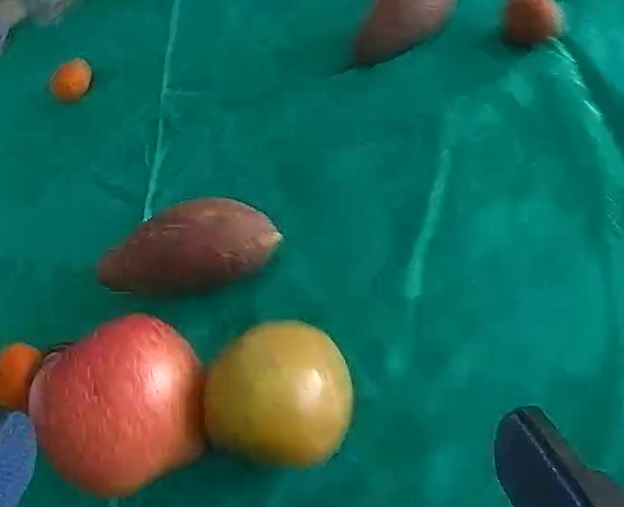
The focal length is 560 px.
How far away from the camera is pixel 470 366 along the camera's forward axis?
0.196m

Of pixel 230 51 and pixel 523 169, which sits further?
pixel 230 51

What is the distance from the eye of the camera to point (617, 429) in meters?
0.165

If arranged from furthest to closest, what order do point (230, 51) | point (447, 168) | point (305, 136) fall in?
point (230, 51) > point (305, 136) > point (447, 168)

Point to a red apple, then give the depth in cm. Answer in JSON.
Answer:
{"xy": [119, 408], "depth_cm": 16.7}

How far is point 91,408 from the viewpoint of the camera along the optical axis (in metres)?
0.166

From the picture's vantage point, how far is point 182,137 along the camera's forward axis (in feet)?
1.039

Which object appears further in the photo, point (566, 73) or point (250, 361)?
point (566, 73)

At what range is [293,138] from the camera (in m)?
0.286

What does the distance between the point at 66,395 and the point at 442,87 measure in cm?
22.6

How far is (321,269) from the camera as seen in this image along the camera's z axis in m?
0.238

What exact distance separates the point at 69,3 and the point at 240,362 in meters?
0.487

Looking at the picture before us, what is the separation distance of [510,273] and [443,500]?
0.090m

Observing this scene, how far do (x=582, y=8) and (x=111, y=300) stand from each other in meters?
0.307

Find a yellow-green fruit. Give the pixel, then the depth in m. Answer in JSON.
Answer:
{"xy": [279, 394], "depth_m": 0.168}

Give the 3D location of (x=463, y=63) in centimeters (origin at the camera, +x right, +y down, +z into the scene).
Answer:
(8.2, -10.0, 27.8)

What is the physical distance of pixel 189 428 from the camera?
7.13 inches

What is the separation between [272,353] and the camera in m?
0.176

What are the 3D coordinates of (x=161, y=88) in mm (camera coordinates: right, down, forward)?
(-101, -112, 354)
